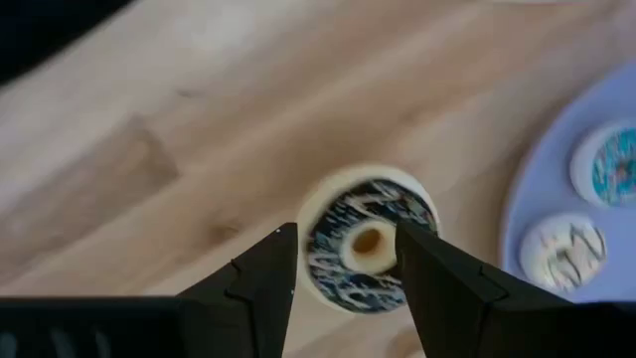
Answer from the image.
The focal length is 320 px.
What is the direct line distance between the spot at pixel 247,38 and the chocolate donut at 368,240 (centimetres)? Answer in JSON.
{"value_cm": 11.7}
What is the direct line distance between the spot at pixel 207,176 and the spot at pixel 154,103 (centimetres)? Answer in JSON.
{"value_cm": 4.4}
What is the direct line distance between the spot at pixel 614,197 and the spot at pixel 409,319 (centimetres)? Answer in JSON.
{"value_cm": 14.4}
